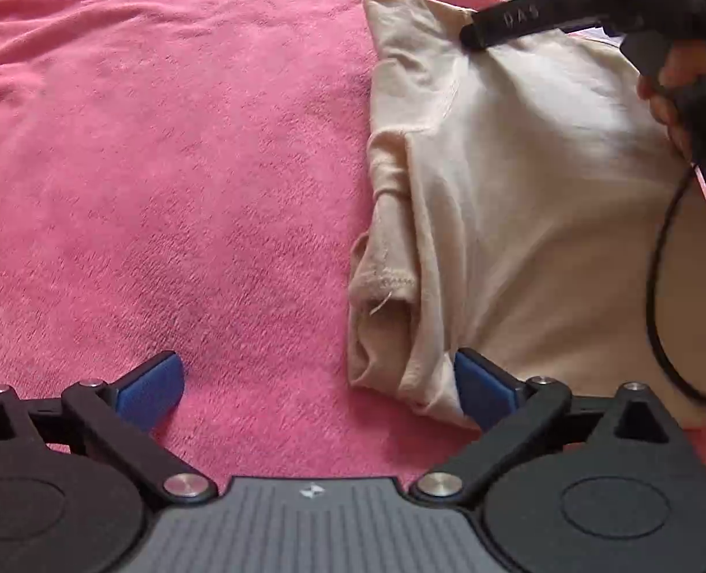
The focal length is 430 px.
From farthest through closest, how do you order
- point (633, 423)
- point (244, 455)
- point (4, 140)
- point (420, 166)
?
point (4, 140) > point (420, 166) > point (244, 455) > point (633, 423)

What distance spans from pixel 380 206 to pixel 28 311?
148 millimetres

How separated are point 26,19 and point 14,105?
0.442ft

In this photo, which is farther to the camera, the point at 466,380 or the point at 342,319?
the point at 342,319

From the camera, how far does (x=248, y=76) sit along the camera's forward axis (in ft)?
0.70

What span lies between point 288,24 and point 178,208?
16.0cm

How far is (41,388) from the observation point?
127mm

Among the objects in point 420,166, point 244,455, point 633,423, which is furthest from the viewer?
point 420,166

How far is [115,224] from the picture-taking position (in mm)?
162

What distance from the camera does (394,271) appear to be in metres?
0.15

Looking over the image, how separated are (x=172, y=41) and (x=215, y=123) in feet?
0.31

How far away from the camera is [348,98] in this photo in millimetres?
210

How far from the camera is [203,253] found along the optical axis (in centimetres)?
16.1

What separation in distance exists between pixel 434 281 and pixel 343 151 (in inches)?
3.34

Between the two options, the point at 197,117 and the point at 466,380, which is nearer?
the point at 466,380

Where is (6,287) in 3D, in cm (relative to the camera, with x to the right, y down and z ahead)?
(-14.8, 0.3, 14.1)

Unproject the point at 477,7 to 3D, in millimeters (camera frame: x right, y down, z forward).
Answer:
(104, -217, 279)

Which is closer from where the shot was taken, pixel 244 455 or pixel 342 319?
pixel 244 455

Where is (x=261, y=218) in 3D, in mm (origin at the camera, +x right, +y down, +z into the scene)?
(-37, -28, 171)

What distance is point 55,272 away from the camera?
0.15 meters

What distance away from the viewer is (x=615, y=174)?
182 mm

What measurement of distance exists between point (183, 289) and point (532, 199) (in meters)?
0.15

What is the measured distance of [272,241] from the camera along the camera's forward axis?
167 mm
